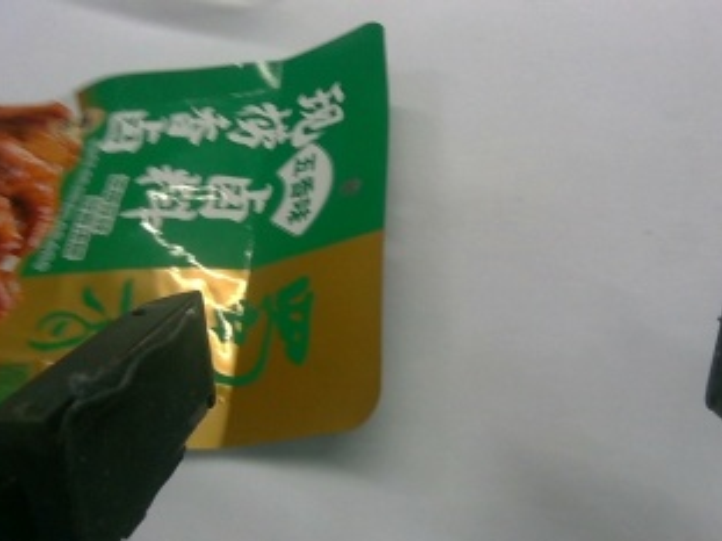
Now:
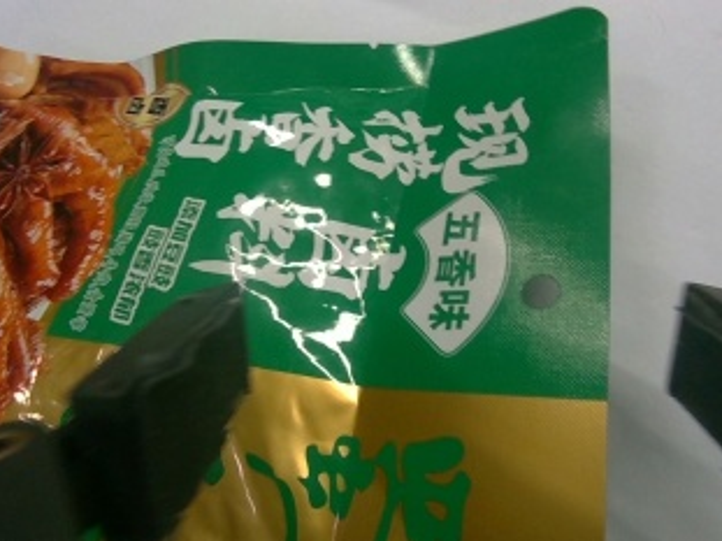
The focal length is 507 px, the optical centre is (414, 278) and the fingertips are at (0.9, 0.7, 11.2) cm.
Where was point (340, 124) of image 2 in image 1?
[220, 116]
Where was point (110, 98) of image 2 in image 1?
[45, 124]
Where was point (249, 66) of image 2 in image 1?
[149, 88]
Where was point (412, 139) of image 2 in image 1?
[271, 120]
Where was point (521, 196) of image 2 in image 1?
[340, 139]
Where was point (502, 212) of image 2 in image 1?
[329, 150]
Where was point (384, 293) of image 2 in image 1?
[258, 213]
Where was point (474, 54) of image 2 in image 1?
[308, 62]
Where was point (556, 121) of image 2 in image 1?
[359, 92]
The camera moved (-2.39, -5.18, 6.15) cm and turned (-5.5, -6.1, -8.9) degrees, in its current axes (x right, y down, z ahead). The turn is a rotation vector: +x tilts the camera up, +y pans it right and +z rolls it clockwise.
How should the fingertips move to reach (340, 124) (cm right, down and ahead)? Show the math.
In image 1: (220, 116)
Lens distortion: small
Corrected for the turn = (220, 116) rotated by (5.5, 6.1, 8.9) degrees = (304, 42)
Shift in y = 42 − 124 = -82 px
Pixels from centre = 42 − 278 = -236 px
Depth = (focal length × move down − pixels from centre × move ahead) ÷ shift = (507 × (-5.18) − (-236) × 6.15) ÷ (-82) = (-2626.26 − (-1451.4)) ÷ (-82) = -1174.86 ÷ (-82) = 14.3 cm
Right of the camera = (x − centre x) × depth ÷ focal length = (340 − 414) × 14.3 ÷ 507 = -2.1 cm
Down from the camera = (y − centre y) × depth ÷ focal length = (124 − 278) × 14.3 ÷ 507 = -4.3 cm
From the fingertips = (right, down, depth) − fingertips = (-2.1, -4.3, 14.3) − (0.9, 0.7, 11.2) = (-3.0, -5.0, 3.1) cm
Between the fingers? no
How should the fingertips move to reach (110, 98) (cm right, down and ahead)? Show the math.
In image 1: (45, 124)
Lens distortion: small
Corrected for the turn = (45, 124) rotated by (5.5, 6.1, 8.9) degrees = (140, 31)
Shift in y = 31 − 98 = -67 px
Pixels from centre = 31 − 278 = -247 px
Depth = (focal length × move down − pixels from centre × move ahead) ÷ shift = (507 × (-5.18) − (-247) × 6.15) ÷ (-67) = (-2626.26 − (-1519.05)) ÷ (-67) = -1107.21 ÷ (-67) = 16.5 cm
Right of the camera = (x − centre x) × depth ÷ focal length = (110 − 414) × 16.5 ÷ 507 = -9.9 cm
Down from the camera = (y − centre y) × depth ÷ focal length = (98 − 278) × 16.5 ÷ 507 = -5.9 cm
From the fingertips = (right, down, depth) − fingertips = (-9.9, -5.9, 16.5) − (0.9, 0.7, 11.2) = (-10.8, -6.6, 5.3) cm
Between the fingers? no
